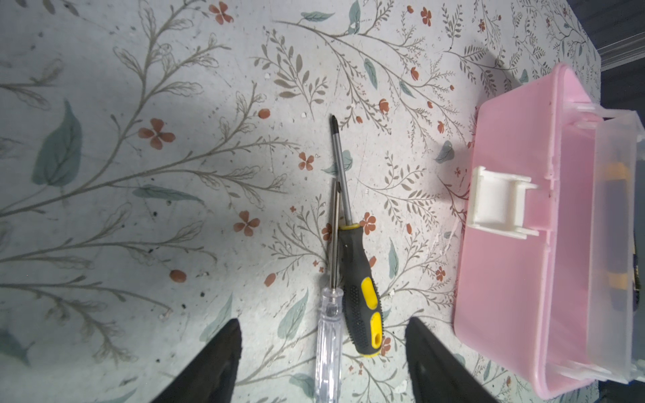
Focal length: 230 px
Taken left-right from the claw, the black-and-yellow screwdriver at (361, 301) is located 2.7 centimeters to the right.
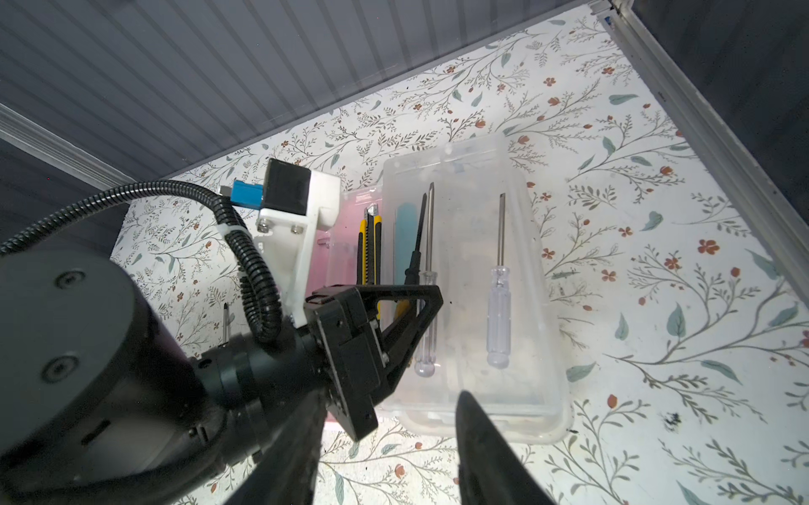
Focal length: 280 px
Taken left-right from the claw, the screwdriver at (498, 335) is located 8.5 centimeters to the right.
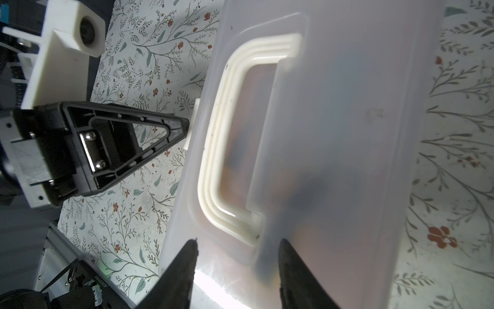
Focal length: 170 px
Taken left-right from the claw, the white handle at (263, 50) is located 1.8 centimeters to the right.
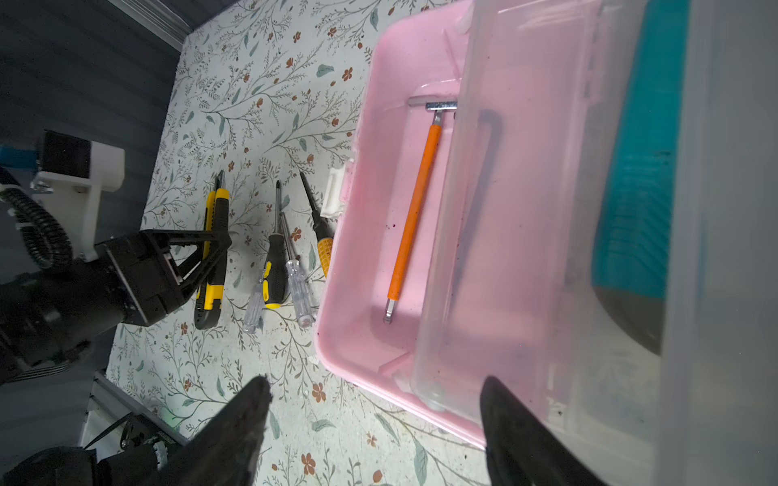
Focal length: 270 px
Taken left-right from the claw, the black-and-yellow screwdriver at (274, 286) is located 11.2 centimeters to the left.
